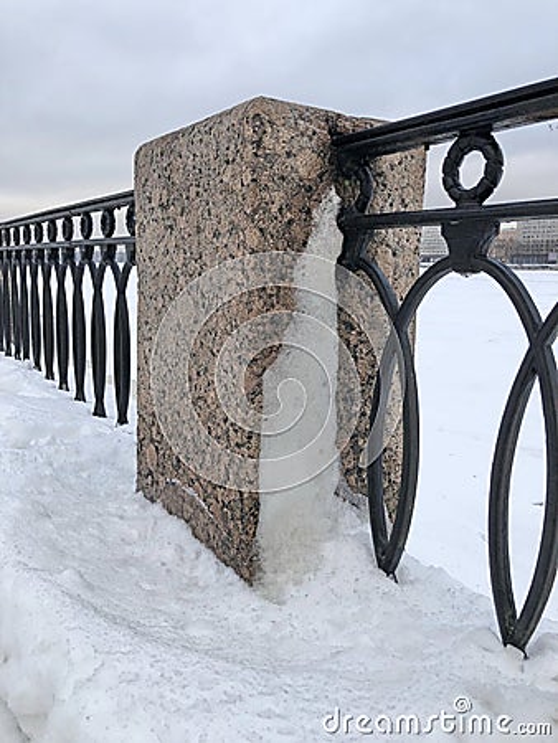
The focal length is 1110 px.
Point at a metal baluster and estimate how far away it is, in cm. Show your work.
Location: (122, 327)
Edge pixels: (119, 423), (129, 207)
Span in pixels = sqrt((129 - 119)^2 + (423 - 207)^2) = 216 px
Physical span: about 71.9 cm
Depth = focal length * physical span / span in pixels = 1110 * 71.9 / 216 = 369.5 cm
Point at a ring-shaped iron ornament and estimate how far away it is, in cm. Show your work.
Location: (486, 177)
Edge pixels: (459, 205), (484, 134)
Span in pixels = sqrt((484 - 459)^2 + (205 - 134)^2) = 75 px
Physical span: about 14.2 cm
Depth = focal length * physical span / span in pixels = 1110 * 14.2 / 75 = 210.2 cm
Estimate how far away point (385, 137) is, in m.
2.245
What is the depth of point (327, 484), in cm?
247.4
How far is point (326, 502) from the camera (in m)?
2.471
